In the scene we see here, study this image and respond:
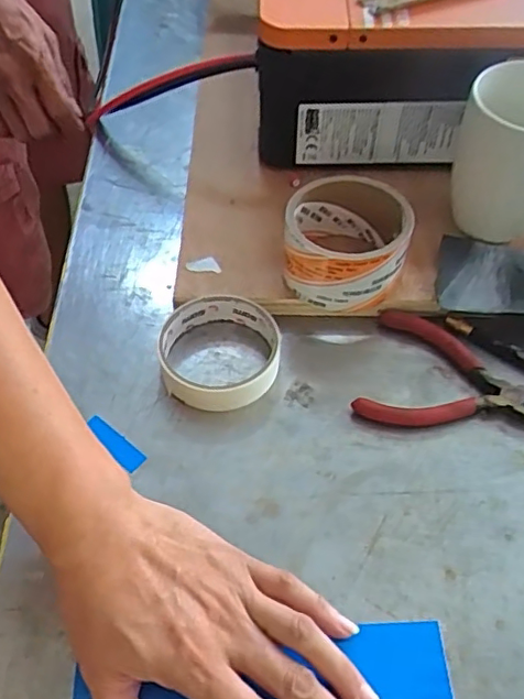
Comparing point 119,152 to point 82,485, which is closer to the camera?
point 82,485

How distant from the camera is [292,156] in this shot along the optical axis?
0.546 metres

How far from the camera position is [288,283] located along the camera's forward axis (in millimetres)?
464

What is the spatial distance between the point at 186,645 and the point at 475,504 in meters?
0.195

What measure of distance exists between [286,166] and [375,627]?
379 mm

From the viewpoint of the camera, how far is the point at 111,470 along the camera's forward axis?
0.330 meters

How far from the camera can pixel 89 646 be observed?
29.8cm

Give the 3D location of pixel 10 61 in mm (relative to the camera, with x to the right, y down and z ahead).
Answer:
(-207, -234, 532)

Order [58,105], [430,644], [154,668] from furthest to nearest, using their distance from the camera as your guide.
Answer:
1. [58,105]
2. [430,644]
3. [154,668]

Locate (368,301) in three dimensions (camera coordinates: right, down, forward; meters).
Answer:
(0.073, -0.032, 0.444)

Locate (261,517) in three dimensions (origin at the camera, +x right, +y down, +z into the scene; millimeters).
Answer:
(0, 103, 375)

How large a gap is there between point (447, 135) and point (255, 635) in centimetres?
40.2

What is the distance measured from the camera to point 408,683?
0.317 metres

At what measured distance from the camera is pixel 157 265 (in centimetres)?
50.8

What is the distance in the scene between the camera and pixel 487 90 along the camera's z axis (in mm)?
443

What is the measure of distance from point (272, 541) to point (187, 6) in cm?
65.0

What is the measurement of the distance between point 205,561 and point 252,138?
0.360 metres

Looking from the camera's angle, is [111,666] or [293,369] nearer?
[111,666]

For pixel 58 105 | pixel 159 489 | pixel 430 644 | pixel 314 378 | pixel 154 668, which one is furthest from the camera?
pixel 58 105

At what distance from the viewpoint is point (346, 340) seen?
46.5cm

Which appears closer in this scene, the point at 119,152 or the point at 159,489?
the point at 159,489

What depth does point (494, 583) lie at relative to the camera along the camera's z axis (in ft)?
1.150

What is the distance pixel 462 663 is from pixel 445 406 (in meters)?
0.158
